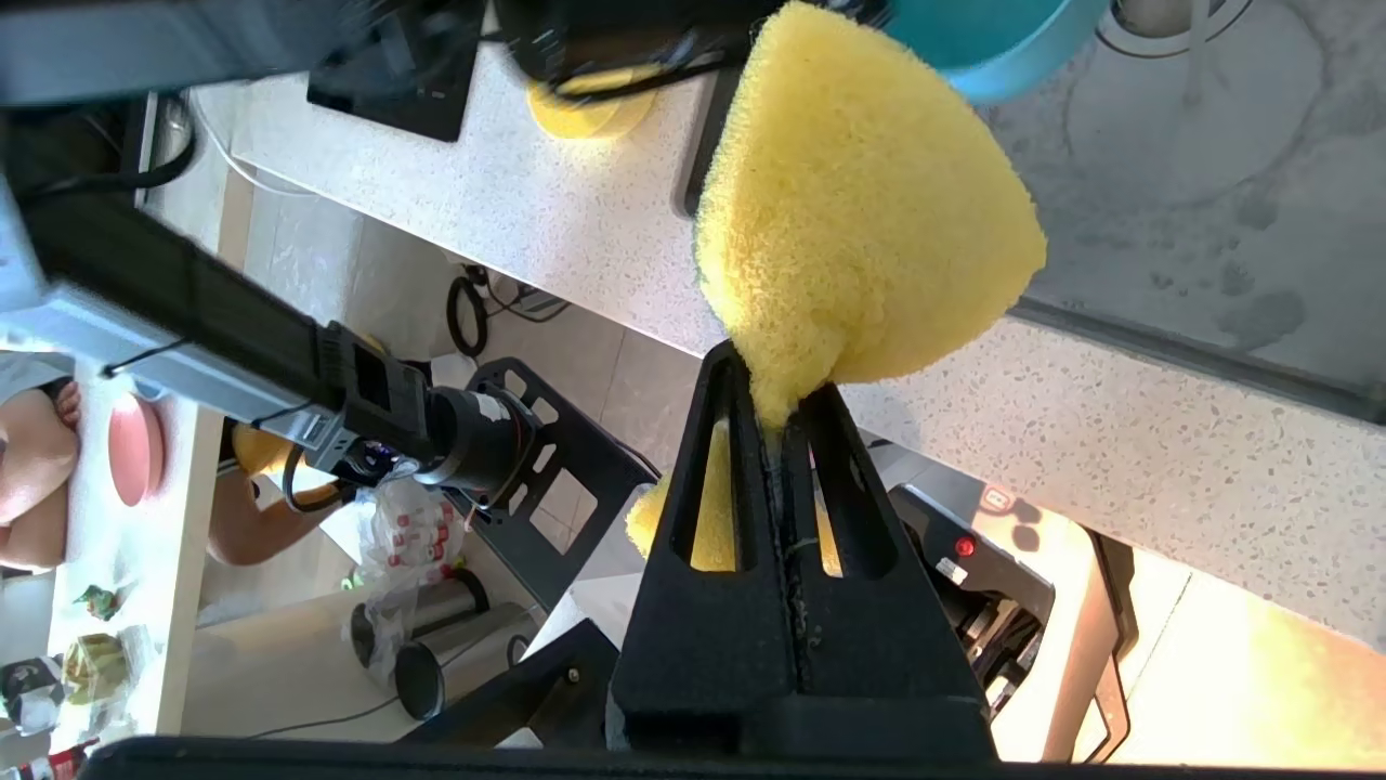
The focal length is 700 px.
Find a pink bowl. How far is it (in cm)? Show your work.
Position in the image: (136, 431)
Edge pixels: (136, 397), (136, 504)
Size in pixels = 504 - 397 = 107 px
True size ≈ 19.6 cm
Depth = focal length · true size / size in pixels = 700 · 19.6 / 107 = 128.2 cm
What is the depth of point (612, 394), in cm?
171.1
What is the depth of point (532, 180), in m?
0.648
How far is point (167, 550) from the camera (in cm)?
125.0
